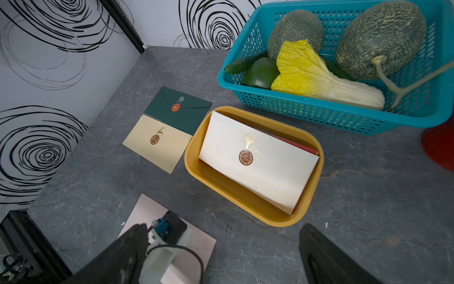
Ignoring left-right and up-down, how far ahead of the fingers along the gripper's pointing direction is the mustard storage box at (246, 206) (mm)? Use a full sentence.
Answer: Depth-wise, along the approach, the mustard storage box at (246, 206) lies in front of the fingers by 127 millimeters.
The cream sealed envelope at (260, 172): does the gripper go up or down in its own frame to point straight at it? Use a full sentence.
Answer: In the gripper's frame, the vertical direction toward the cream sealed envelope at (260, 172) is down.
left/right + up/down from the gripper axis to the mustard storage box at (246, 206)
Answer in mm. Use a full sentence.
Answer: To line the gripper up with the mustard storage box at (246, 206) in its own frame, it should move 37 millimeters to the right and 119 millimeters down.
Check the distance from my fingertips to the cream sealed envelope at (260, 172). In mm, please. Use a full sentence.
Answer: The distance from the fingertips to the cream sealed envelope at (260, 172) is 216 millimeters.
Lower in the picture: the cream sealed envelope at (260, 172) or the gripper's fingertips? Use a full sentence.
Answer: The gripper's fingertips are lower in the picture.
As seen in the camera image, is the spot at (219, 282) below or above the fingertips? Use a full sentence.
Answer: The spot at (219, 282) appears below the fingertips in the camera image.
